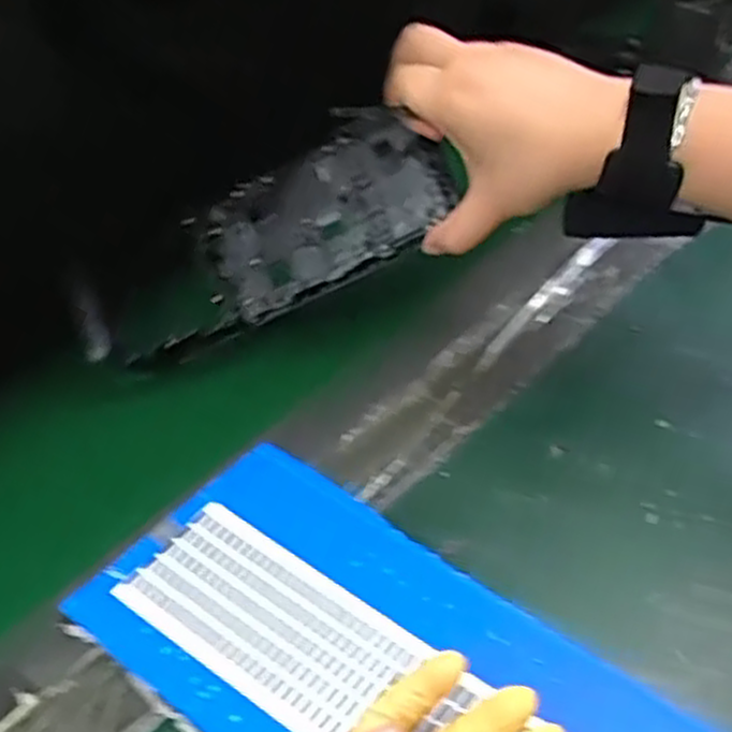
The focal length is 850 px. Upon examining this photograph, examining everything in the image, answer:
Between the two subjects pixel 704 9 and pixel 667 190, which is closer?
pixel 667 190

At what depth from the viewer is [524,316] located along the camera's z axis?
0.532 meters

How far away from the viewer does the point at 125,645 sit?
361mm

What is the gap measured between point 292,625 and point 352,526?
0.062m

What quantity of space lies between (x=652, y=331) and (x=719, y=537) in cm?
16.1

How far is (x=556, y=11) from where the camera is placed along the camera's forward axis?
97.8 cm

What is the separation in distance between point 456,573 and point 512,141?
0.678ft

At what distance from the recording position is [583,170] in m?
0.421

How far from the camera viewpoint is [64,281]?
88.2cm

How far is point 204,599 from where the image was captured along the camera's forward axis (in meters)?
0.376

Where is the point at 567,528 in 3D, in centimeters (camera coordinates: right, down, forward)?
(10.0, 8.2, 41.4)

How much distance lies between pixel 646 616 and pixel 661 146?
212 millimetres

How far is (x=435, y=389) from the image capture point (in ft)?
1.601

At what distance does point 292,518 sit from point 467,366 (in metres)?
0.151

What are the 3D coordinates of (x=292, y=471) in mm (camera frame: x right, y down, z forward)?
(-37, 57, 436)

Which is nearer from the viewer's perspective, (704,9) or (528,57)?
(528,57)

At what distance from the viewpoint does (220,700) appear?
340 mm

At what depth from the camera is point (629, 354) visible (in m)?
0.514

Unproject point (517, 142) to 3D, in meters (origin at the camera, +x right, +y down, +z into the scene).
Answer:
(0.073, -0.102, 0.424)

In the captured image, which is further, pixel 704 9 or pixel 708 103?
pixel 704 9
